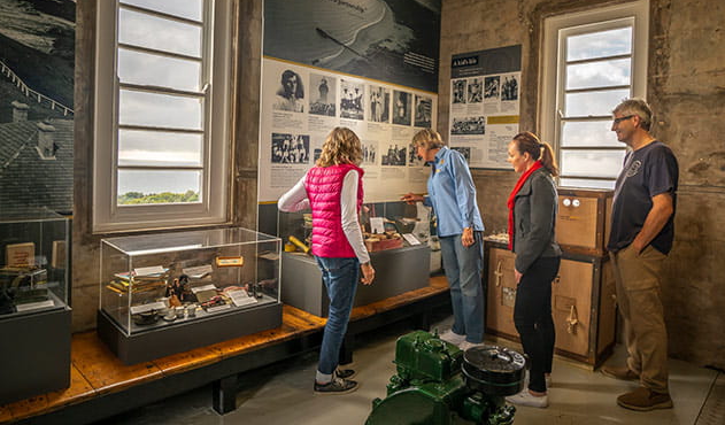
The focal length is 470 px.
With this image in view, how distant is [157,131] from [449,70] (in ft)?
12.0

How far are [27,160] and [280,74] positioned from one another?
6.82 ft

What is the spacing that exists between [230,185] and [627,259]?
3.19 m

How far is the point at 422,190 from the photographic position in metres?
5.99

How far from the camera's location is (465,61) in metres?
5.71

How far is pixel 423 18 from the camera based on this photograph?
571cm

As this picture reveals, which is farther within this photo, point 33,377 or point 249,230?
point 249,230

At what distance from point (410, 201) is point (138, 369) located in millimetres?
3085

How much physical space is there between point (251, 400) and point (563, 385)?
234 centimetres

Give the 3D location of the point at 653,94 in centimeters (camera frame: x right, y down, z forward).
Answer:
(270, -109, 422)

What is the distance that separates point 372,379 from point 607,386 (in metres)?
1.81

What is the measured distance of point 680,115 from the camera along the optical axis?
13.4ft

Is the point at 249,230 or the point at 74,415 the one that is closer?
the point at 74,415

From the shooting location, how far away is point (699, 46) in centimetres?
396

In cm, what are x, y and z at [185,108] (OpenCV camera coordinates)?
(-142, -84, 385)

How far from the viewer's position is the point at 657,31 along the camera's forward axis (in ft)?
13.7

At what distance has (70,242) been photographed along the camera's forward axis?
125 inches

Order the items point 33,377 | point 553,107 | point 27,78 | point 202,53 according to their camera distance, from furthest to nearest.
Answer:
1. point 553,107
2. point 202,53
3. point 27,78
4. point 33,377

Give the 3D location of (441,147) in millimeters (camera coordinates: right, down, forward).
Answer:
(703, -572, 4102)

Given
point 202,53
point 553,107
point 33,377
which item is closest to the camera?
point 33,377

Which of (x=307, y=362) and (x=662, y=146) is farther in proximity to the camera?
(x=307, y=362)

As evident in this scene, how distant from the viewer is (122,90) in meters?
3.49

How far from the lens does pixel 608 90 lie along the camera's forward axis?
4.56 metres
